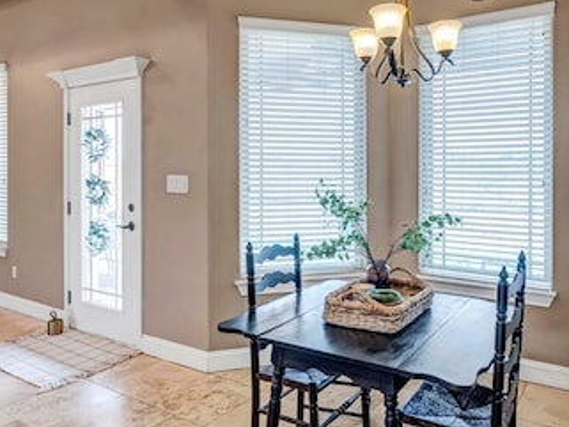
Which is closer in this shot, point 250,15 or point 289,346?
point 289,346

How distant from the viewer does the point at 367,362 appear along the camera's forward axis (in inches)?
69.7

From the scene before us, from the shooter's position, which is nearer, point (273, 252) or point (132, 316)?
point (273, 252)

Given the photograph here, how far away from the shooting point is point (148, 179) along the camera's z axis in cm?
403

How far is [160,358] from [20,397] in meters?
0.87

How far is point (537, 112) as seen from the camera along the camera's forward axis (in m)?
3.02

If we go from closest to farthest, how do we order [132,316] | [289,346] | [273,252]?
[289,346], [273,252], [132,316]

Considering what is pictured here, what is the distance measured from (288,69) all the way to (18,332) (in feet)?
10.6

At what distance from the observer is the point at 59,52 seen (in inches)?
186

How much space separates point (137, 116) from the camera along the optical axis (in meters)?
4.05

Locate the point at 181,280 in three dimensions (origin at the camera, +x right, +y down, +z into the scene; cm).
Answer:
(-70, 47, 386)

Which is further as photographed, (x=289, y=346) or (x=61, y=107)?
(x=61, y=107)

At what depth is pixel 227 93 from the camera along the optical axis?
3.58 m

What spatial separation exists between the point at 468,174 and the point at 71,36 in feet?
11.6

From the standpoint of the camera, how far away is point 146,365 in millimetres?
3913

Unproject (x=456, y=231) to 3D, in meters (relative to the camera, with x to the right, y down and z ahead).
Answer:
(1.21, 0.12, 3.46)

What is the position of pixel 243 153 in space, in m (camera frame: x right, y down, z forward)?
(-0.26, -0.43, 3.65)

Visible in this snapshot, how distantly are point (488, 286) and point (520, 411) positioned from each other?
2.57 feet

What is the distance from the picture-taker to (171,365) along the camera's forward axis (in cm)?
389

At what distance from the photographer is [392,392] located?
1767 mm

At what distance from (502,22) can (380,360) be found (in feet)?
8.01

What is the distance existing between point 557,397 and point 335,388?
4.48 ft

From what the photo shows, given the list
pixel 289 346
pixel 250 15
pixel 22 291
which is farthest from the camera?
pixel 22 291
